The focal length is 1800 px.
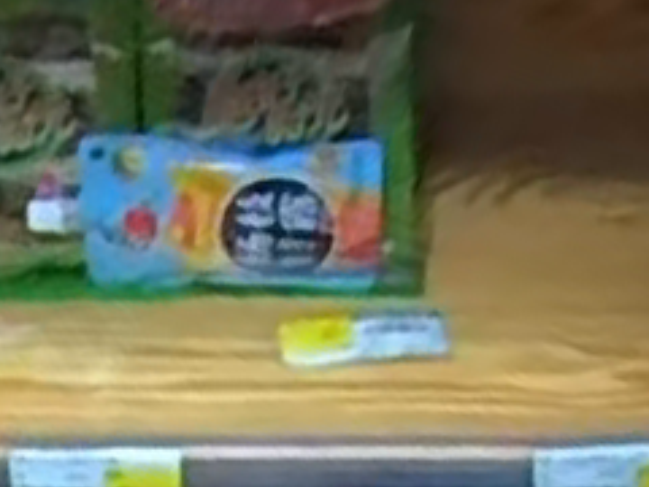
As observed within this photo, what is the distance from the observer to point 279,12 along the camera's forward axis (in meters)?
0.859

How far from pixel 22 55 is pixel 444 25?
0.241 m

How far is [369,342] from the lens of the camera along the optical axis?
0.871 m

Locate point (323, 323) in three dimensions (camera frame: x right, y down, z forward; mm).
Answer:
(-1, 39, 879)

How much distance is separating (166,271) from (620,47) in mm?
278

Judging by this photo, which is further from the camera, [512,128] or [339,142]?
[512,128]

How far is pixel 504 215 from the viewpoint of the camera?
3.140 feet

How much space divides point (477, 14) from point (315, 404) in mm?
252

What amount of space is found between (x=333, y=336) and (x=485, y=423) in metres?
0.091

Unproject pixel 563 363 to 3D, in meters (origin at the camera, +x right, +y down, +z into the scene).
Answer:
(0.109, 0.056, 0.850)

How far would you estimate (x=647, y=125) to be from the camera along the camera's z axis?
1.025 meters

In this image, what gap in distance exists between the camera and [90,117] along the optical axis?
0.883 m

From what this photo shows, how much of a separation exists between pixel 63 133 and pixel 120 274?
76mm

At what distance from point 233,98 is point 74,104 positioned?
7.9 centimetres

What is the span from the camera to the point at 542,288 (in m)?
0.898

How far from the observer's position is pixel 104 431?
821 mm

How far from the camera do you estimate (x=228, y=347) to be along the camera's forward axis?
2.869 feet

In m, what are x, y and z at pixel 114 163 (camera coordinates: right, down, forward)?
(-0.102, -0.039, 0.876)

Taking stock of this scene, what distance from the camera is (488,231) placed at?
0.942m
